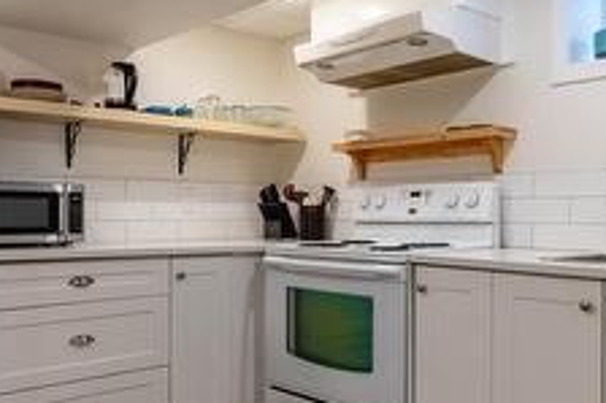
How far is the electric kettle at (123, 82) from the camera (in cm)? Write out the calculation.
Endpoints: (124, 60), (119, 108)
Real size ≈ 23.0 cm
Apparent size = √((124 − 119)² + (108 − 60)²) = 48 px
Focal length ≈ 650 px
Distance from the camera = focal length × real size / apparent size = 650 × 23.0 / 48 = 311.5 cm
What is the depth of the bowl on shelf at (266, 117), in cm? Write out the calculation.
Endpoints: (239, 114), (294, 117)
Real size ≈ 29.8 cm
Apparent size = √((294 − 239)² + (117 − 114)²) = 55 px
Distance from the camera = focal length × real size / apparent size = 650 × 29.8 / 55 = 352.2 cm
